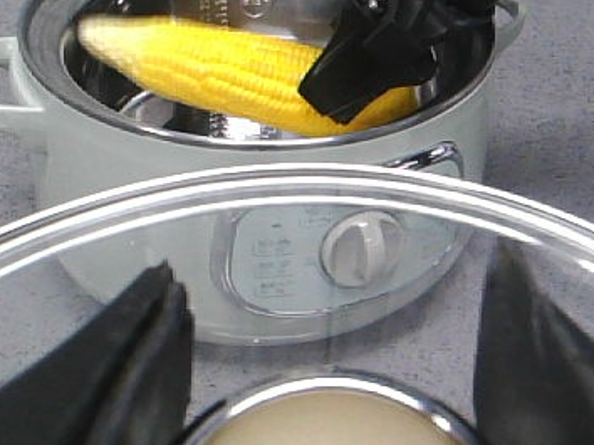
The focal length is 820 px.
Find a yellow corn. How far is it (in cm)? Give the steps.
Location: (217, 69)
Opposite edges: (234, 116), (255, 33)
Size in pixels = sqrt((255 - 234)^2 + (116 - 33)^2) = 86 px
Real size: about 4.5 cm
Distance from the camera = focal length * real size / size in pixels = 820 * 4.5 / 86 = 42.9 cm
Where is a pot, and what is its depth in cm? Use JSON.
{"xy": [67, 118], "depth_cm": 34.8}
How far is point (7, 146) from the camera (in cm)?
53.8
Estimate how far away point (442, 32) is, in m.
0.362
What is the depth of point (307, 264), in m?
0.358
